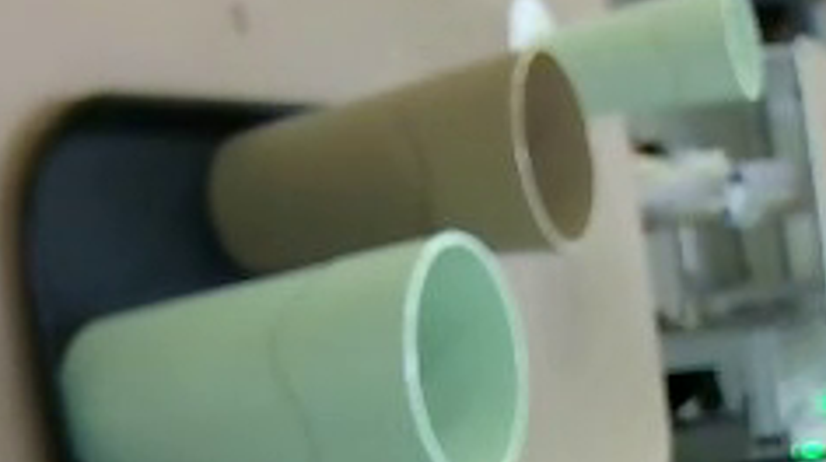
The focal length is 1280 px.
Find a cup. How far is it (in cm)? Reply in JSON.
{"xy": [369, 372], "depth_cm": 38.9}
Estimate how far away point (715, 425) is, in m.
2.588
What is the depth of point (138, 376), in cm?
44.9
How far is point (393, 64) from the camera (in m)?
0.736
